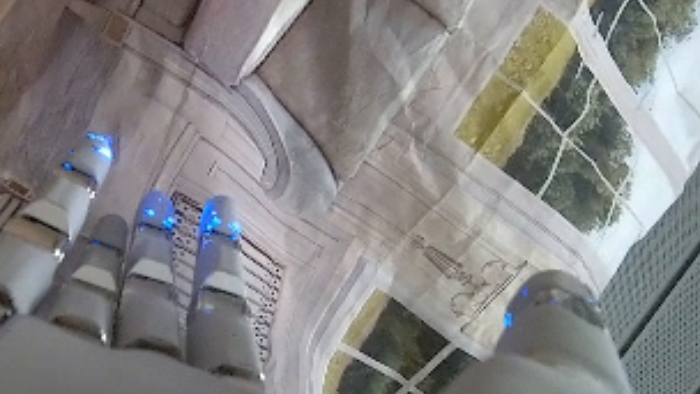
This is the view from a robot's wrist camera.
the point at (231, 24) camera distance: 52.4 cm
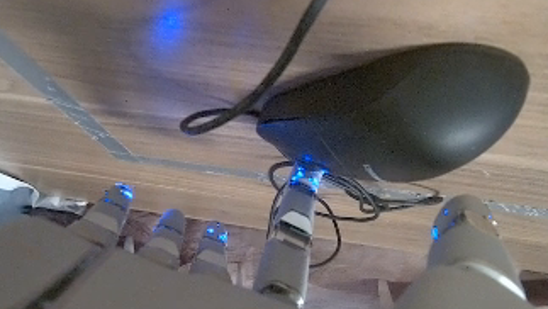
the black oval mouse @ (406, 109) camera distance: 13.6 cm
